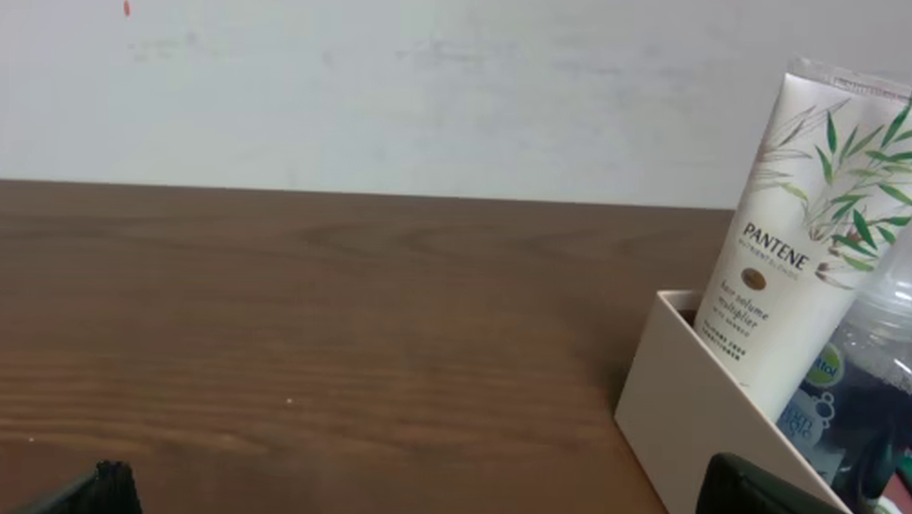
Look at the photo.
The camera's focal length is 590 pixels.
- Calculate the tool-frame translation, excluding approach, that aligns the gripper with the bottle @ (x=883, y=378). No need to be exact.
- Go 21 centimetres to the right and 8 centimetres down.
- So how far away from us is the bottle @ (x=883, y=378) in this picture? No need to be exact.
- 26 centimetres from the camera.
